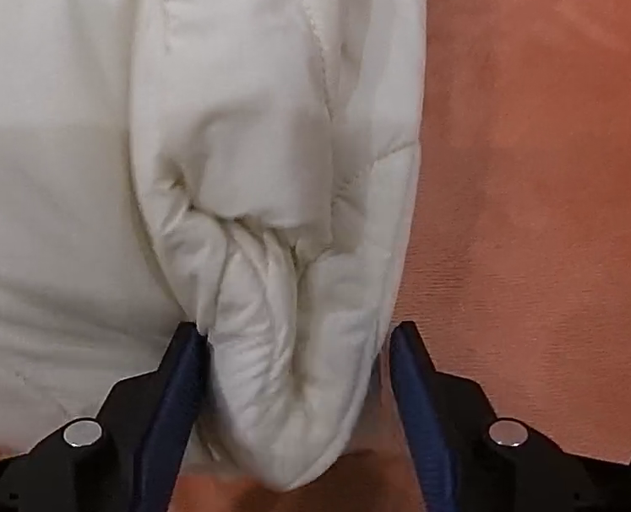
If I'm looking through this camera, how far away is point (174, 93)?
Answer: Depth: 0.094 m.
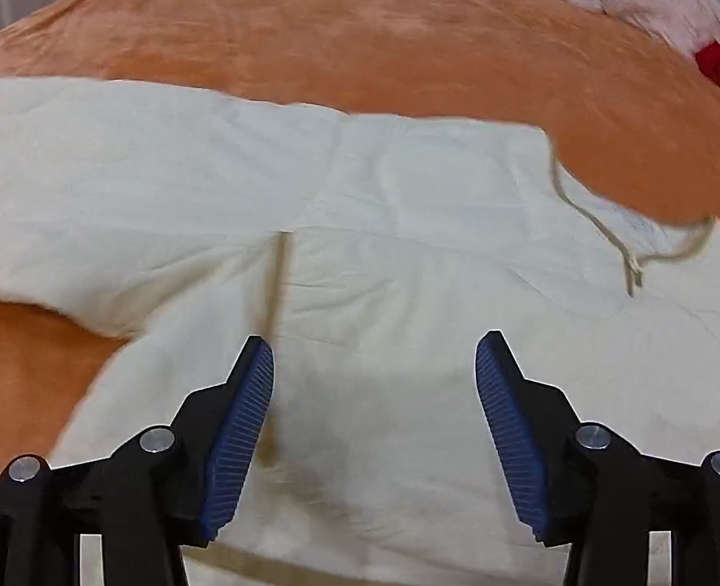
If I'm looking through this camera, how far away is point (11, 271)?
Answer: Depth: 0.177 m.
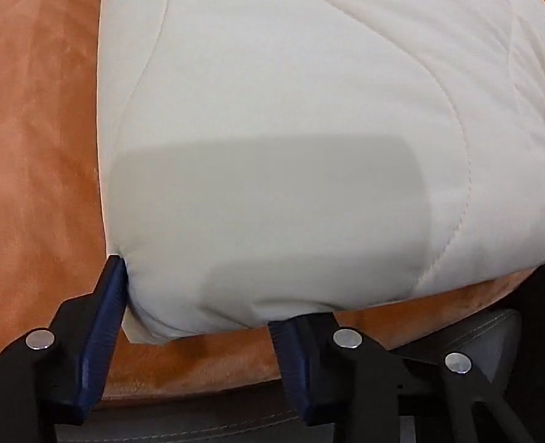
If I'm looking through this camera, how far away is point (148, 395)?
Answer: Depth: 0.166 m.
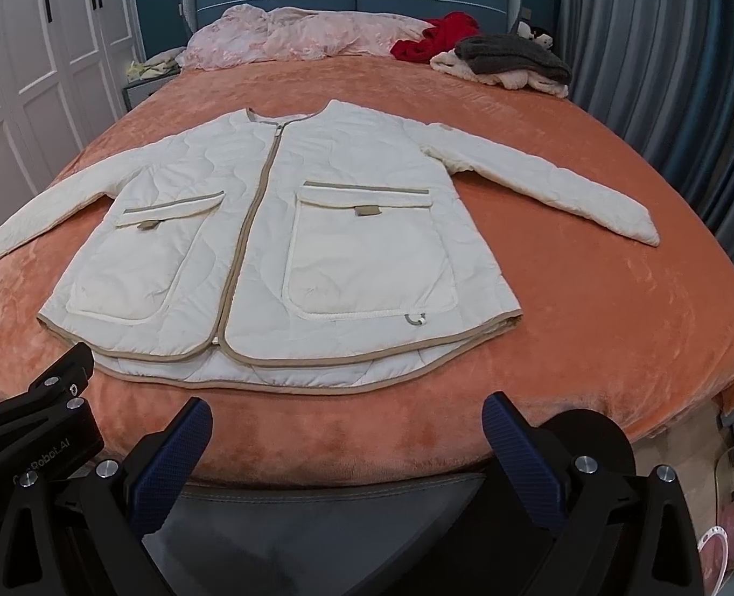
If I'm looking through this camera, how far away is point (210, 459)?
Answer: Depth: 0.224 m.
